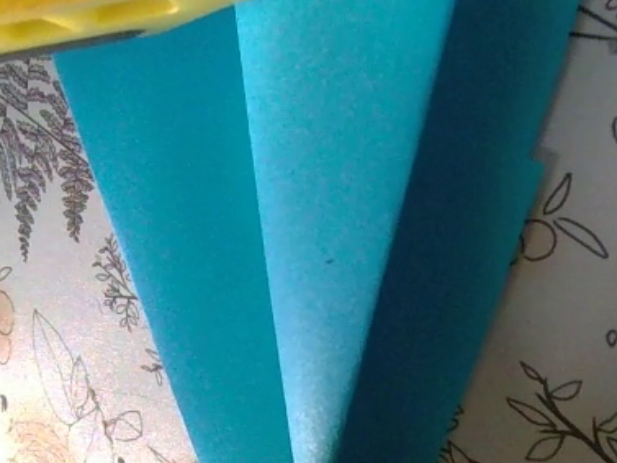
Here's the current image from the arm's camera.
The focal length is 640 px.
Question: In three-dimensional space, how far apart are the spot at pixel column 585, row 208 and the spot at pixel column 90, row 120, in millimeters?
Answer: 76 mm

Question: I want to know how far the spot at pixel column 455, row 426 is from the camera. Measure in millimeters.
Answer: 83 mm

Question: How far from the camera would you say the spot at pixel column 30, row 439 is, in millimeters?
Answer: 143 mm

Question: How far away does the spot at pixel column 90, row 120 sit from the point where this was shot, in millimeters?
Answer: 105 mm

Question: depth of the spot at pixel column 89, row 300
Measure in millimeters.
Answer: 128 mm

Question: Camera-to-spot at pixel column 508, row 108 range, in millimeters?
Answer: 74 mm

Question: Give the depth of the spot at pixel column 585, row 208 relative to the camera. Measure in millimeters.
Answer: 73 mm

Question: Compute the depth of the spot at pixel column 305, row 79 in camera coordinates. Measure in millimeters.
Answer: 75 mm

